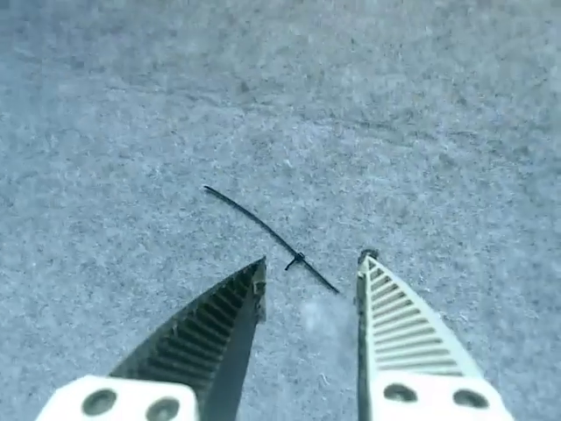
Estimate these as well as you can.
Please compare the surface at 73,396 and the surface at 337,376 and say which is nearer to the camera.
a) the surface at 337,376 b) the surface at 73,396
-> b)
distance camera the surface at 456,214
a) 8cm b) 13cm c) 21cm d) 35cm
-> c)
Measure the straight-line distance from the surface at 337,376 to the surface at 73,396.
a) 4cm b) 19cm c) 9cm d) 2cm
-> b)
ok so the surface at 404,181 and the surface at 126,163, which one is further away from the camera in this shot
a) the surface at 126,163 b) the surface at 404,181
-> a)
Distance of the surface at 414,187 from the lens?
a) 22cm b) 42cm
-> a)
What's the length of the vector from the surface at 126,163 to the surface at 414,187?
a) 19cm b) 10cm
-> a)
